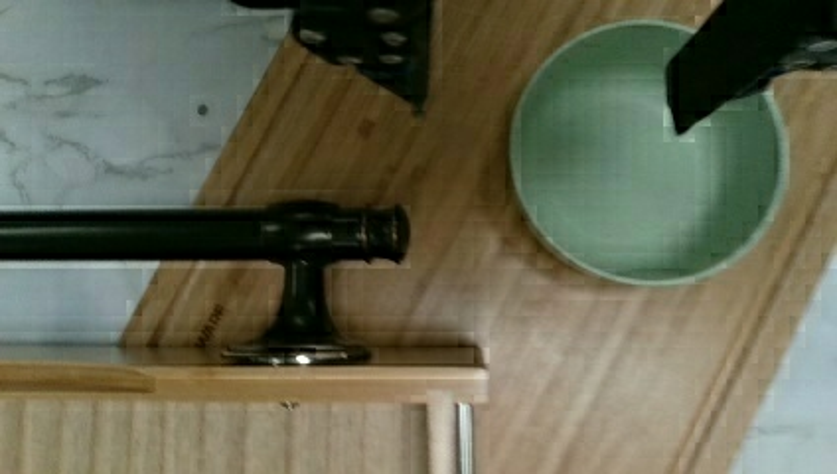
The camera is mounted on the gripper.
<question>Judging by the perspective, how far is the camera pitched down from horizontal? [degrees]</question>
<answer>81°</answer>
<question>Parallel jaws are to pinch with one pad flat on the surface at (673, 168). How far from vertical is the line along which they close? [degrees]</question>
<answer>6°</answer>
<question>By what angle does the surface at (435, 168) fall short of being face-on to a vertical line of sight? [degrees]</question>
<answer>3°</answer>
